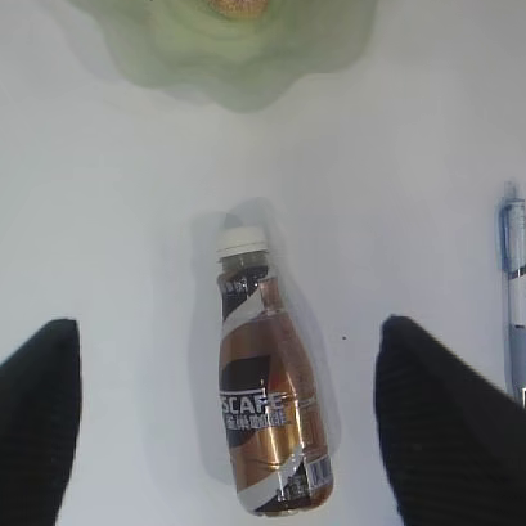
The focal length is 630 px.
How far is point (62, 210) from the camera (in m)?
0.427
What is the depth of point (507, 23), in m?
0.456
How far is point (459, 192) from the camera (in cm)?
43.8
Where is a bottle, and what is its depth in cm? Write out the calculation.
Position in the image: (268, 412)
Edge pixels: (219, 378), (313, 361)
Size in the image = √((313 - 219)² + (378 - 361)²) = 96 px
Real size ≈ 5.9 cm
Depth = focal length · real size / size in the image = 630 · 5.9 / 96 = 38.7 cm
